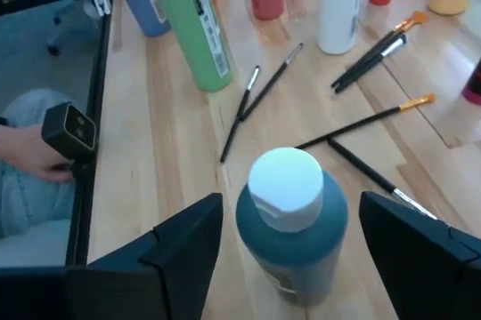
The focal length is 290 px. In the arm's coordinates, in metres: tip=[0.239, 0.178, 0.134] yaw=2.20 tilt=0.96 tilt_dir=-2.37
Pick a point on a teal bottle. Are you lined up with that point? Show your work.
Teal bottle: pixel (290, 221)
Spot straight below the gripper: (297, 206)
Offset right in the picture ≈ -0.001 m
Offset up in the picture ≈ -0.009 m
Picture right, in the arm's axes = (cos(yaw), sin(yaw)) = (cos(2.20), sin(2.20)) = (-0.589, 0.808)
Picture up, in the arm's axes = (-sin(yaw), cos(yaw)) = (-0.808, -0.589)
Move = offset right · picture right + offset up · picture up = -0.001 · (-0.589, 0.808) + (-0.009) · (-0.808, -0.589) = (0.008, 0.004) m
New position = tip + move = (0.239, 0.178) + (0.008, 0.004) = (0.247, 0.182) m
Distance to move = √(0.008² + 0.004²) = 0.009 m
Lined up (within 0.02 m)? 0.009 < 0.02, so yes
